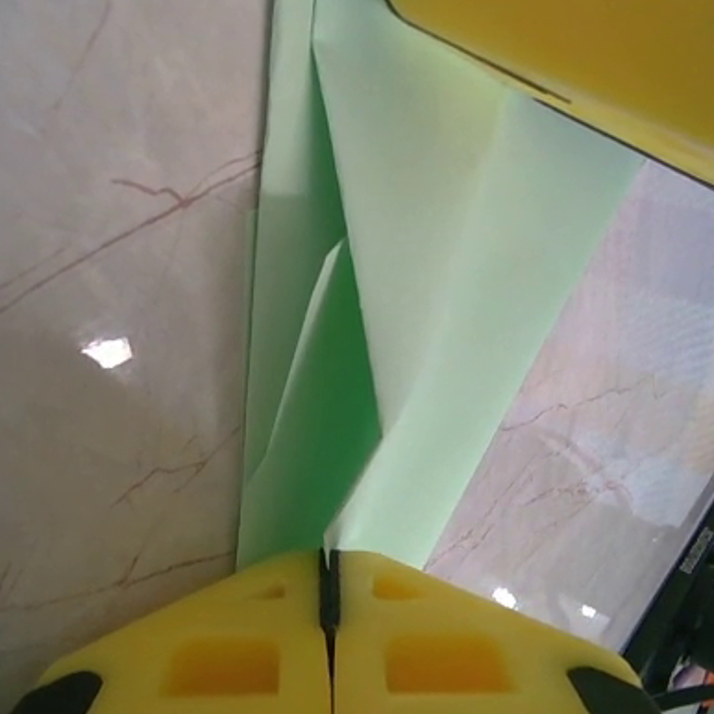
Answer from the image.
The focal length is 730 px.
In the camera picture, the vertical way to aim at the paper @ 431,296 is up.
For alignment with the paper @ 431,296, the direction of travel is right.
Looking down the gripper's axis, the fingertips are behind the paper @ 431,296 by 1 in.
